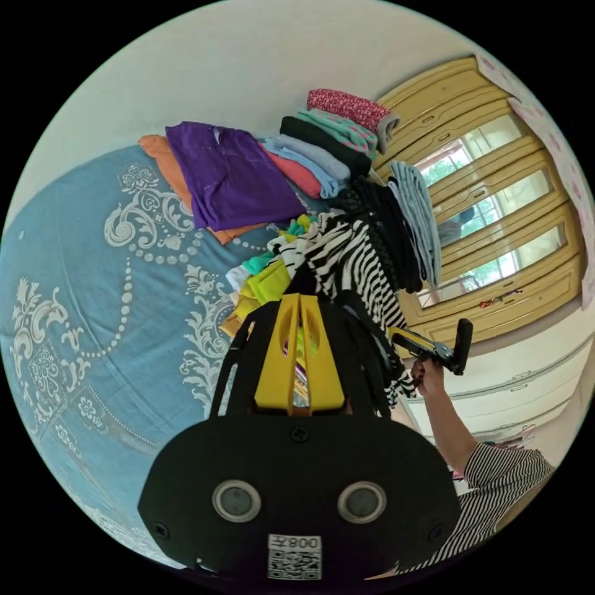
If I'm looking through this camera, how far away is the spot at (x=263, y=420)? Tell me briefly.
The spot at (x=263, y=420) sits about 2.0 in away.
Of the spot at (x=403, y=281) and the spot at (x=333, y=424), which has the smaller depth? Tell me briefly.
Closer: the spot at (x=333, y=424)
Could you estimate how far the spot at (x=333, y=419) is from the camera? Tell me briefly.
Close to 2.0 in.
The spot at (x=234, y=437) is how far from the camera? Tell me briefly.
The spot at (x=234, y=437) sits about 1.8 in away.
